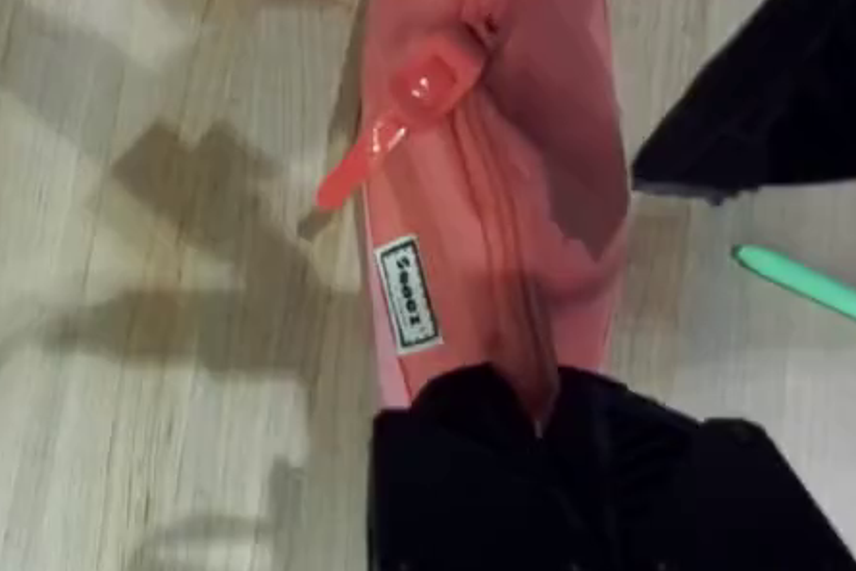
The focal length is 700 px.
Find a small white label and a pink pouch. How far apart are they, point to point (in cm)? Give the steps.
Small white label: at (416, 327), depth ≈ 20.2 cm
Pink pouch: at (483, 160), depth ≈ 18.1 cm
Difference across the image ≈ 4.6 cm
Depth difference = 20.2 - 18.1 = 2.1 cm
Total distance = √(difference across the image² + depth difference²) = √(4.6² + 2.1²) = 5.1 cm
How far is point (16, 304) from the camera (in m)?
0.260
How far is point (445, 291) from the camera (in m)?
0.190
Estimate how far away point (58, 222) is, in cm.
26.4
